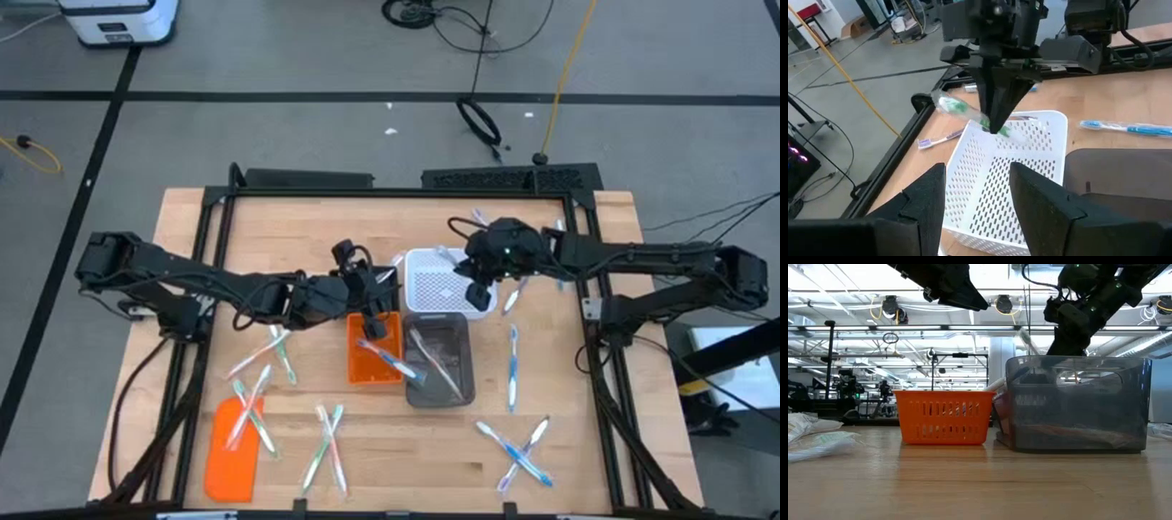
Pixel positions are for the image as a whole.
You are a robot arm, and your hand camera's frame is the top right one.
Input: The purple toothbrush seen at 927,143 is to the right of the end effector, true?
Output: Nope
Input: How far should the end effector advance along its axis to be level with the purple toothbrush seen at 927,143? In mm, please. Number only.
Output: 354
